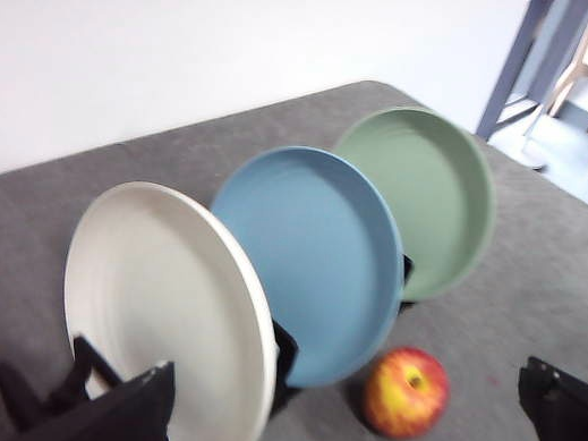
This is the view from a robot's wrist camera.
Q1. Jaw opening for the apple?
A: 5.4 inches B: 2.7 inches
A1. B

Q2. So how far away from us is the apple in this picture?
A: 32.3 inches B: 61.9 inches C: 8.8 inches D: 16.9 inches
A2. D

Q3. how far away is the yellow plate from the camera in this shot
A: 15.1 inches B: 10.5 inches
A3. A

